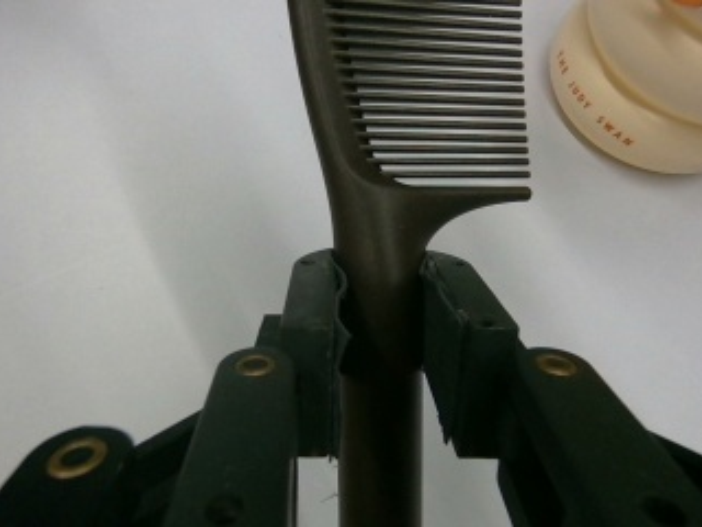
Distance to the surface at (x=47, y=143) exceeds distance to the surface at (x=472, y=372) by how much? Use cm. Around 12.6 cm.
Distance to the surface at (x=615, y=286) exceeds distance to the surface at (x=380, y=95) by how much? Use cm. Around 11.6 cm.
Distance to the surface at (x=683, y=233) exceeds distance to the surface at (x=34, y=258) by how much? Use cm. Around 3.3 cm.
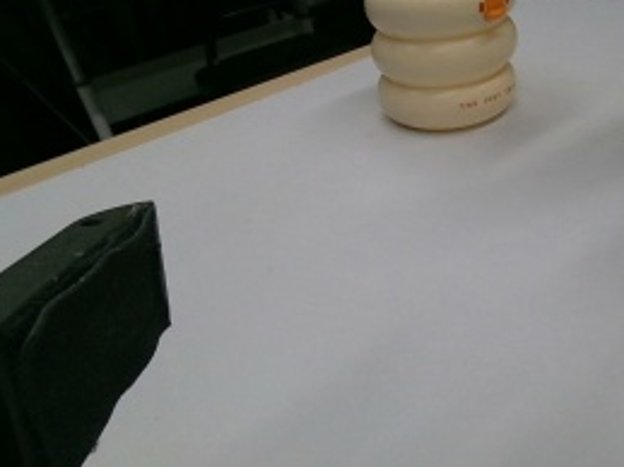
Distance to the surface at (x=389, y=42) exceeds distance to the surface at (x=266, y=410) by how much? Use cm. Around 14.3 cm.
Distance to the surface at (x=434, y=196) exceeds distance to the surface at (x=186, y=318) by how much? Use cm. Around 4.5 cm.
